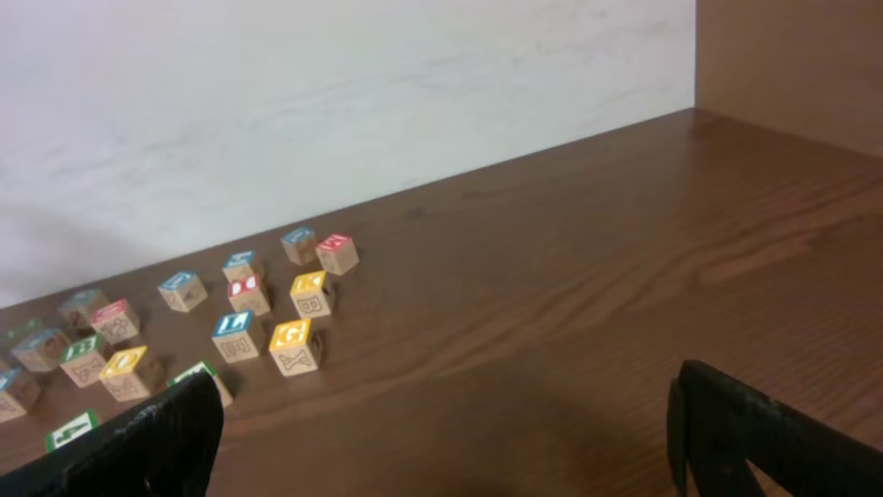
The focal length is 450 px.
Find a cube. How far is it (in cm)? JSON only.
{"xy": [295, 344], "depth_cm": 34.2}
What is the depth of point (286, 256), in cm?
53.5
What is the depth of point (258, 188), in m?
0.580
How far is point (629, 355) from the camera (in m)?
0.306
